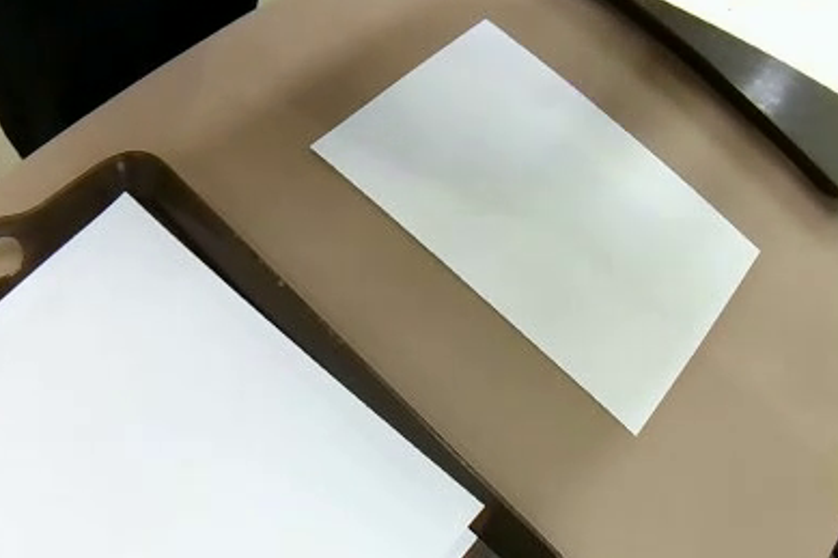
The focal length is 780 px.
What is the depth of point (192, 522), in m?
0.412
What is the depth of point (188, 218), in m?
0.461
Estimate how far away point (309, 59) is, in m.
0.550
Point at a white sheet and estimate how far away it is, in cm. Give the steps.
Position in the image: (492, 160)
Edges: (402, 79), (698, 343)
Apparent span = sqrt((698 - 402)^2 + (343 - 79)^2) = 397 px
True span ≈ 29.4 cm
Distance from the camera = focal length * true span / apparent span = 780 * 29.4 / 397 = 57.8 cm
